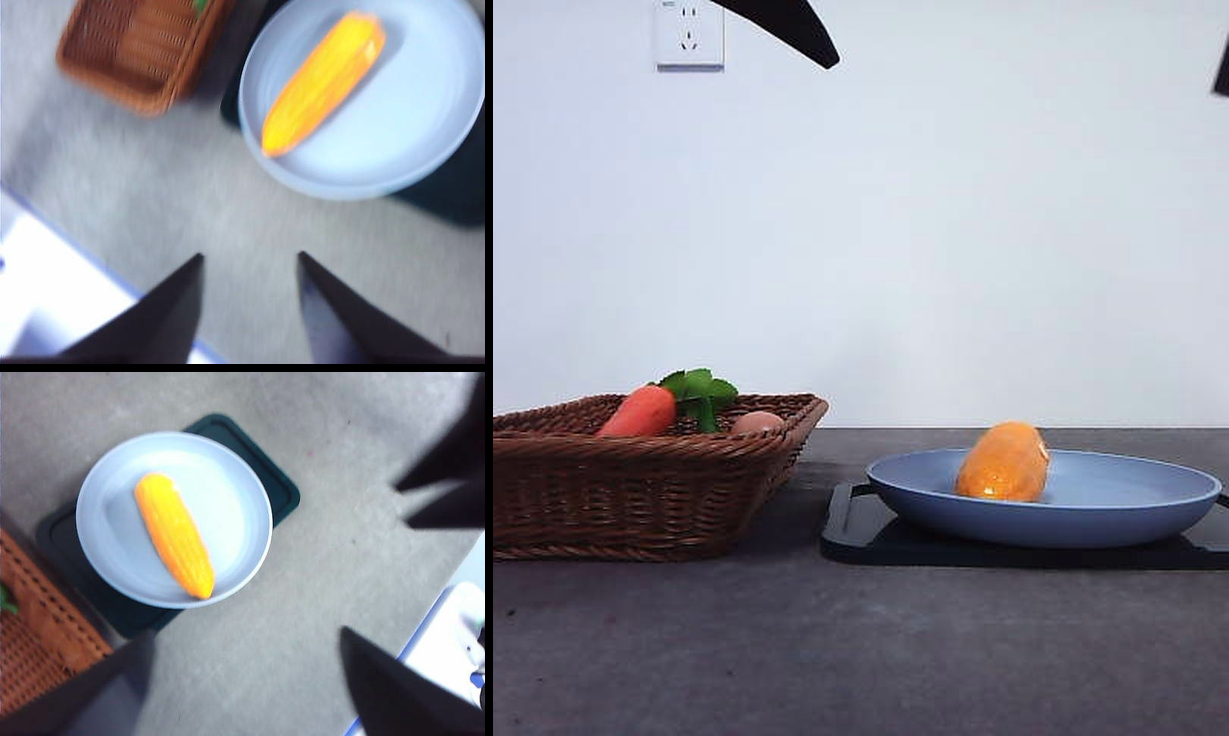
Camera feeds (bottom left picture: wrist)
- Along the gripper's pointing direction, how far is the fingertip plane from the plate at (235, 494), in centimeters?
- Approximately 30.8 centimeters
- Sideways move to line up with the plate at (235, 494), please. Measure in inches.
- 0.6 inches left
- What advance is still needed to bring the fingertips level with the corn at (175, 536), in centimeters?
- Approximately 22.8 centimeters
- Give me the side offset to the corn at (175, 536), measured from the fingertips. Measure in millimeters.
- 75 millimeters left
